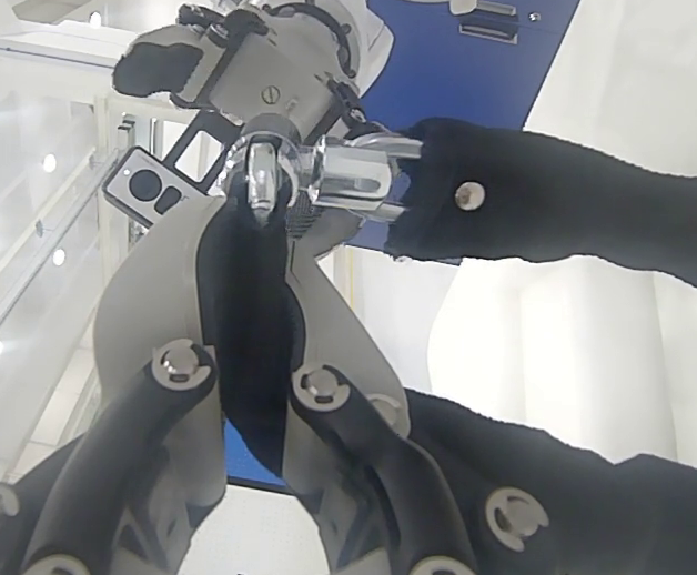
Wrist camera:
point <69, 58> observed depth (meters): 3.03
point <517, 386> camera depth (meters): 0.50
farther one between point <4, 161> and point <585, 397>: point <4, 161>
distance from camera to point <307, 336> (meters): 0.10
